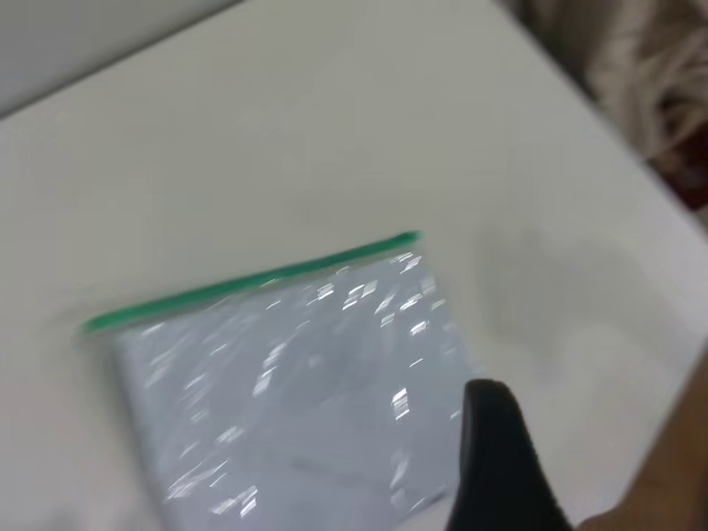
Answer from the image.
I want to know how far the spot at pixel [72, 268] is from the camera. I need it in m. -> 0.520
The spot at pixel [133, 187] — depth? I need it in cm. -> 56.1
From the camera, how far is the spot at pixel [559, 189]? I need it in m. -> 0.724
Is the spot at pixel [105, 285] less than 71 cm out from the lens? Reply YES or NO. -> YES.
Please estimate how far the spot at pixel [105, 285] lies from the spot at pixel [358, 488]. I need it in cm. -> 25.7
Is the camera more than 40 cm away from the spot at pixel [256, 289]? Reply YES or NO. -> YES.
